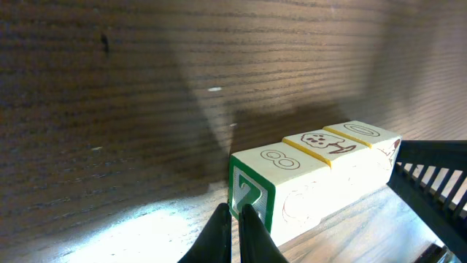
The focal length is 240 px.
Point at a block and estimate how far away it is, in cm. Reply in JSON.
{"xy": [279, 181], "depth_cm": 8.3}
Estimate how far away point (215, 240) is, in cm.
6.4
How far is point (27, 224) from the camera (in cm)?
6.9
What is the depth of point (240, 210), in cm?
10.1
